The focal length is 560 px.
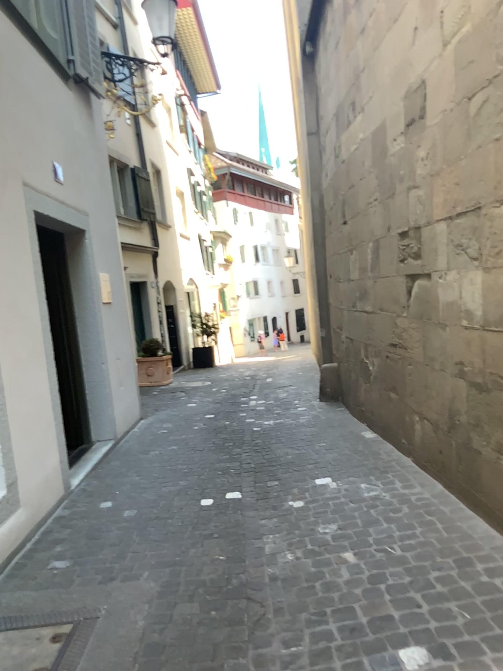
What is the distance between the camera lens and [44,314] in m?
3.95

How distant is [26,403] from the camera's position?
3514mm

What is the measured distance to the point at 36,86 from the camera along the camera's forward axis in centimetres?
433

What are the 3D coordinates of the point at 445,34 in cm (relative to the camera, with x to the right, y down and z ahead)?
(104, -161, 300)

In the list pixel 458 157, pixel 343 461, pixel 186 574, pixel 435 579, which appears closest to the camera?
pixel 435 579

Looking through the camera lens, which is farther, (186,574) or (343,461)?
(343,461)

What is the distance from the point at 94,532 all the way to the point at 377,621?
1.86 meters

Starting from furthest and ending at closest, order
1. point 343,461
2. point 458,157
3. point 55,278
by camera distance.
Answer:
point 55,278 → point 343,461 → point 458,157

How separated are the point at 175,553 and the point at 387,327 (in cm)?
236

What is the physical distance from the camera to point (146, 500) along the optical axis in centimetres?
385

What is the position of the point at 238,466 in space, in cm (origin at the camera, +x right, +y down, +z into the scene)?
(-11, 107, 450)

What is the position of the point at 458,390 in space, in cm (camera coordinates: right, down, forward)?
(116, 32, 313)

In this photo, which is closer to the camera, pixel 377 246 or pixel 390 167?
pixel 390 167

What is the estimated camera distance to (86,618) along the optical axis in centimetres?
241

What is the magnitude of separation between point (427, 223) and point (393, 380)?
4.49 feet

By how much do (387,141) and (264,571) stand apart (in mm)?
3020

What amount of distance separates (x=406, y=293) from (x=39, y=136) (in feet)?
9.91

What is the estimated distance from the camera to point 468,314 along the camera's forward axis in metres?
2.90

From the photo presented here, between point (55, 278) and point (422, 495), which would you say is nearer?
point (422, 495)

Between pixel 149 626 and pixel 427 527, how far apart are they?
150cm

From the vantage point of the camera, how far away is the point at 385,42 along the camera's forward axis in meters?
3.98

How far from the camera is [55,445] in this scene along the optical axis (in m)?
3.90

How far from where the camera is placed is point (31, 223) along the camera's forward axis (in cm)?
385
